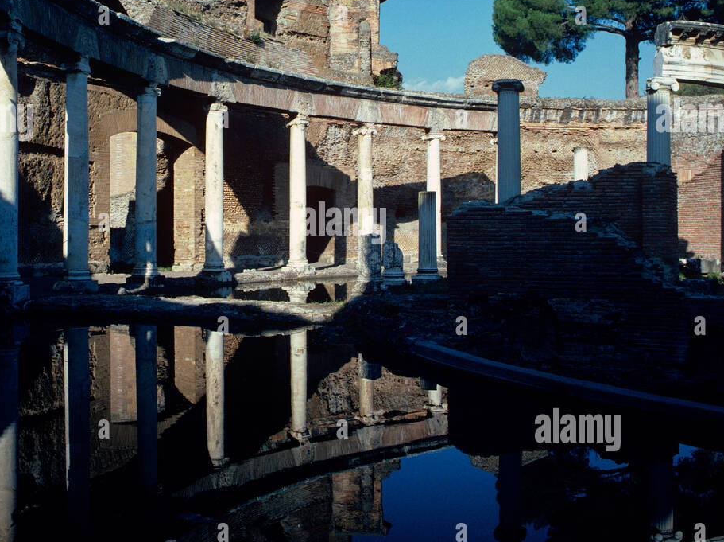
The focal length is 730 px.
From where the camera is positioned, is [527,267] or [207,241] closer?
[527,267]

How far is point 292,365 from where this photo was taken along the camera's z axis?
7.82 metres

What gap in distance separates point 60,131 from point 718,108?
17.4 metres

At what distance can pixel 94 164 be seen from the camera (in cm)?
1837

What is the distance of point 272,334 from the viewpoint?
10165 millimetres

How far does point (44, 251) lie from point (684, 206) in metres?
17.8

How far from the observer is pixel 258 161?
21087mm

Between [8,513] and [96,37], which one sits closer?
[8,513]

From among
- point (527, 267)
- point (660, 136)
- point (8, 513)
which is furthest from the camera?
point (660, 136)

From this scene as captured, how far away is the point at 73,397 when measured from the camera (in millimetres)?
5875

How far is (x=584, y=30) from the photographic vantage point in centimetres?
3206

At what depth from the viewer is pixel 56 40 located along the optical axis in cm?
1123

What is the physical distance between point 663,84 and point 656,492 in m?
11.0

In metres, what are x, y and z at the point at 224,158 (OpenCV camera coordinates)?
(-3.82, -3.11, 20.11)

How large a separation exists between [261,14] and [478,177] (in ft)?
35.5

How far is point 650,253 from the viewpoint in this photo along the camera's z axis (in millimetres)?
10869

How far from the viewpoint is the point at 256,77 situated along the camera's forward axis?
16551mm

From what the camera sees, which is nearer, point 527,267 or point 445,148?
point 527,267

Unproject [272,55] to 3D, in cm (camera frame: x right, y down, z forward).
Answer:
(-220, -527, 1773)

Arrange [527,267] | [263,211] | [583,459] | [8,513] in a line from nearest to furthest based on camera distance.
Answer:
[8,513], [583,459], [527,267], [263,211]

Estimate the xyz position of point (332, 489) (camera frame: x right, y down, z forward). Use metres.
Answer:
(-0.17, 1.24, 4.17)

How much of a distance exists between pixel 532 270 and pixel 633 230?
3807mm

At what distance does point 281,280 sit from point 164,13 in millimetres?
6338
